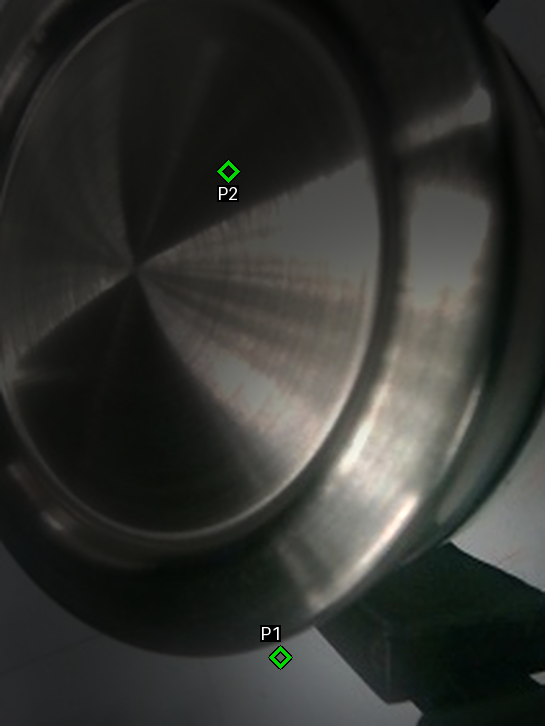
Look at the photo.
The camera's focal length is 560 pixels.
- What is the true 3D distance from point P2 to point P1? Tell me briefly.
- Roughly 7.4in.
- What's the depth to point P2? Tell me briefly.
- Roughly 2.7in from the viewpoint.
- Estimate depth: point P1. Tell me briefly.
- 8.0in from the camera.
